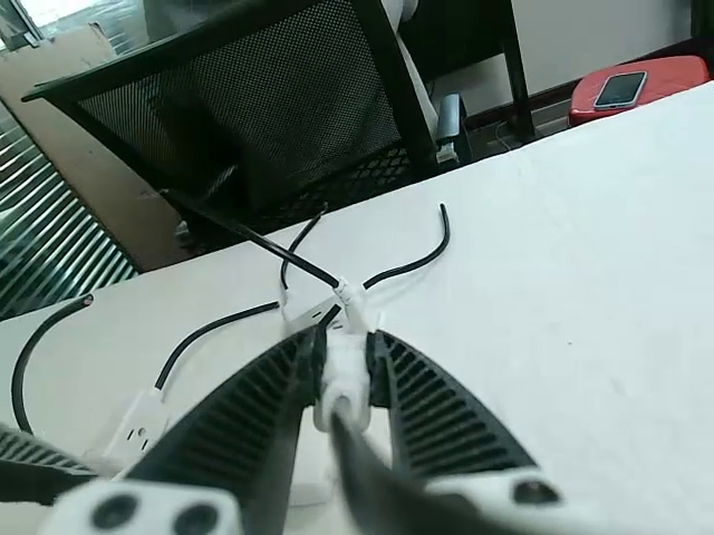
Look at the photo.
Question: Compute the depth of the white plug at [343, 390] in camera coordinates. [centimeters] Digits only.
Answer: 12.2

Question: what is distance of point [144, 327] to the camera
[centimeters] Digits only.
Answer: 42.9

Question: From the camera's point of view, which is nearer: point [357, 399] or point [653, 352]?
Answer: point [357, 399]

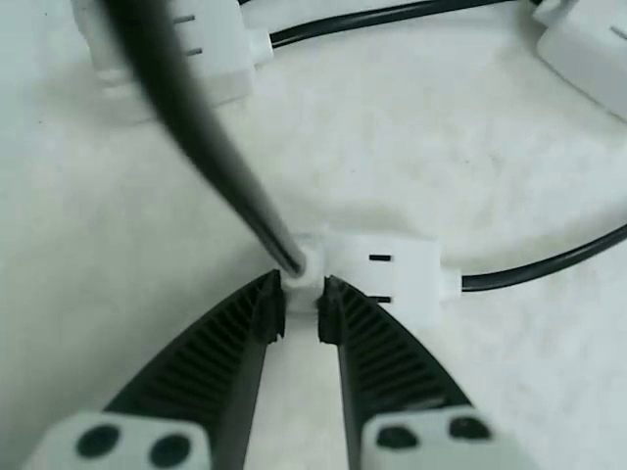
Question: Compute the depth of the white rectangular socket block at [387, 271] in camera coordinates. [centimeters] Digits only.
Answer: 13.3

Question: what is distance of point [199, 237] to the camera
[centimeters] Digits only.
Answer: 13.5

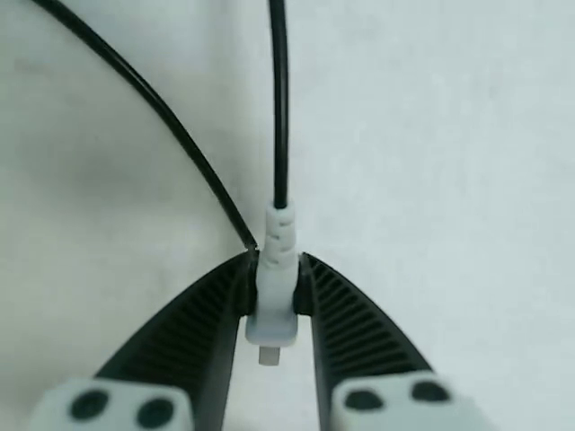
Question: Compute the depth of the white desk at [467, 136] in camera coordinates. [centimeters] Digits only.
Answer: 11.7

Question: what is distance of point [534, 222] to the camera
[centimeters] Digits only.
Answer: 13.1

